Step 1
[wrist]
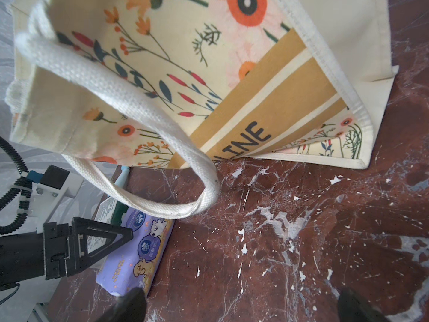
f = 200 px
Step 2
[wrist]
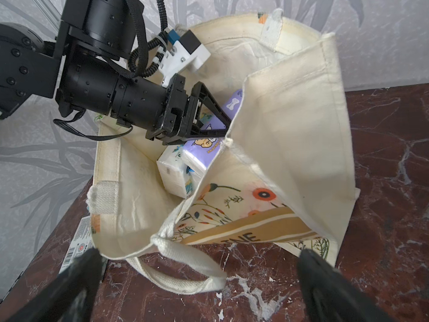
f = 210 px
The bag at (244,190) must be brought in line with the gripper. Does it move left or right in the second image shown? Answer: left
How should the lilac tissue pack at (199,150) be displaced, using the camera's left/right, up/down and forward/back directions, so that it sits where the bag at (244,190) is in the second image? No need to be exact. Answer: right: 5 centimeters / down: 3 centimeters / back: 8 centimeters
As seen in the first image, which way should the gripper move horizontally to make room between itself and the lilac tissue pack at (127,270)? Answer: right
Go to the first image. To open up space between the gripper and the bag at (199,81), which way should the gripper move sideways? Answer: right
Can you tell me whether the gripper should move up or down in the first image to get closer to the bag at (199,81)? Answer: up
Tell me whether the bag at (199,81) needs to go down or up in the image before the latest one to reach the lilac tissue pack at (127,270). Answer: down
